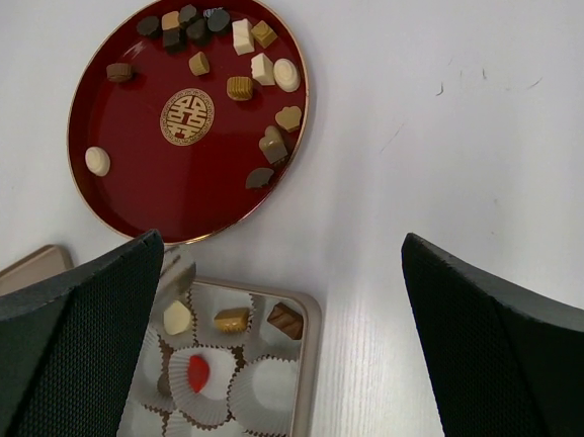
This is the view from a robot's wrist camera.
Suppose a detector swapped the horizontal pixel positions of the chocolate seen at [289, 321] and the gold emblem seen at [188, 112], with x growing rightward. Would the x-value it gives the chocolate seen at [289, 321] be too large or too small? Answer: too small
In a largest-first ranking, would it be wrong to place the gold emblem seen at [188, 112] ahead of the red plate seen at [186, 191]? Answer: yes
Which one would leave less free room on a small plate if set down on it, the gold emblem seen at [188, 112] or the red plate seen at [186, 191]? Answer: the red plate
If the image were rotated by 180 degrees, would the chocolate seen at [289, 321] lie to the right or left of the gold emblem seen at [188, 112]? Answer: left
